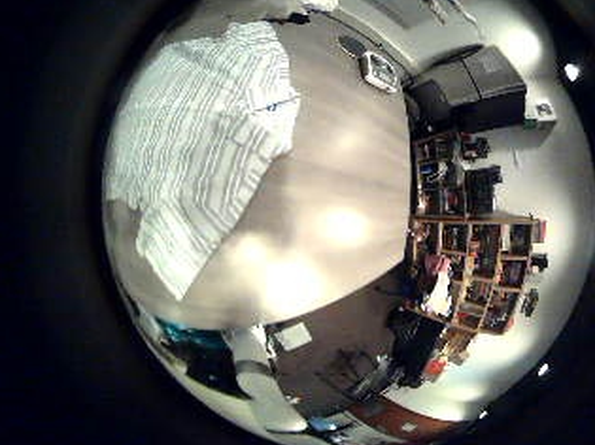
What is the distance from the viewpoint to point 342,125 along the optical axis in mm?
312

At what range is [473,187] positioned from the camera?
29.54 inches

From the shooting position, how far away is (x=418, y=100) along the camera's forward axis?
0.66m

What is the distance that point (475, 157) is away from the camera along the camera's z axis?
1.957 ft

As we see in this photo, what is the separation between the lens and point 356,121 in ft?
1.05

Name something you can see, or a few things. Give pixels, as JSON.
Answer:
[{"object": "shirt", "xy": [193, 138]}]

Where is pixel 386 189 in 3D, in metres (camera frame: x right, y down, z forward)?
(0.271, -0.099, 0.372)

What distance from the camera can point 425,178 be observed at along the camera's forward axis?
1.34 meters

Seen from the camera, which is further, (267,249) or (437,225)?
(437,225)

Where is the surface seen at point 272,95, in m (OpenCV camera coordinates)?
(-0.085, -0.278, 0.260)

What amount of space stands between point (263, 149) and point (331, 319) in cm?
153.7

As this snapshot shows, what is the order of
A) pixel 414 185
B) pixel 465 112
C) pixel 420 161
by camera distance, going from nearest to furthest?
pixel 465 112
pixel 420 161
pixel 414 185

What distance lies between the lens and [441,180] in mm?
1080

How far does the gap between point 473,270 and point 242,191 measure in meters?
2.20

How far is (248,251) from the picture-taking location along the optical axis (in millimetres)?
294

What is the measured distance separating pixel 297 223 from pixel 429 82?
1691mm

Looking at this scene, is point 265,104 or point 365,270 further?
point 365,270

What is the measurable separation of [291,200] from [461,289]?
2112mm
